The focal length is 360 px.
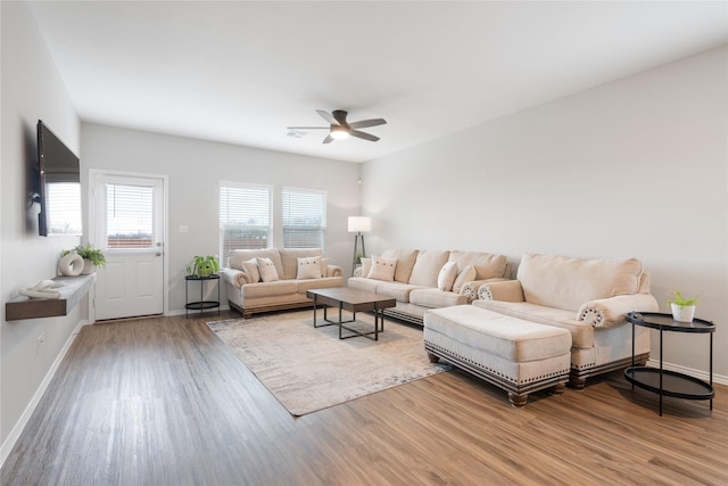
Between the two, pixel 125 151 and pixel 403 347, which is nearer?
pixel 403 347

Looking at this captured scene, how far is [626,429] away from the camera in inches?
90.3

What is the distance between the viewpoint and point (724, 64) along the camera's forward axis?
294 centimetres

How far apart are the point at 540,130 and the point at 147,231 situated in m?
5.63

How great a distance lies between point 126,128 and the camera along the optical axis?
514 cm

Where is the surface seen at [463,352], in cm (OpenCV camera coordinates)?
(84, 92, 300)

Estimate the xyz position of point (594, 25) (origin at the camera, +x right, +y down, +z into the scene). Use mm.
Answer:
(1709, -1611, 2641)

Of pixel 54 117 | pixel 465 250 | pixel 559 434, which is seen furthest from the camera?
pixel 465 250

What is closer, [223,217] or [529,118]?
[529,118]

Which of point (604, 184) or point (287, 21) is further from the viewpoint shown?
point (604, 184)

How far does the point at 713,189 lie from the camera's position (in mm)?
2998

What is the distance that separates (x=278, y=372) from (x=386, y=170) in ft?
15.4

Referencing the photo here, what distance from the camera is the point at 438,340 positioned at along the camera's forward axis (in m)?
3.29

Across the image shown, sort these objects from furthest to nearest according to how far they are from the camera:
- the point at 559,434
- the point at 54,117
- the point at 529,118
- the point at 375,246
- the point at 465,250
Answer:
the point at 375,246 → the point at 465,250 → the point at 529,118 → the point at 54,117 → the point at 559,434

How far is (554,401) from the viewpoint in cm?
270

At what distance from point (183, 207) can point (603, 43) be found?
561cm

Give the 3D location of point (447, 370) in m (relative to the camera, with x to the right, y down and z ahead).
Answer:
(0.77, 1.18, 3.29)

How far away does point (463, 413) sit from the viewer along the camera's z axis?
8.20ft

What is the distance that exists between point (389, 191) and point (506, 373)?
471cm

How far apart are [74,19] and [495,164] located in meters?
4.56

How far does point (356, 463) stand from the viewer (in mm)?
1946

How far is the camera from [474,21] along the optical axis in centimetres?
259

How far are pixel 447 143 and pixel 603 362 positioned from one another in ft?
12.3
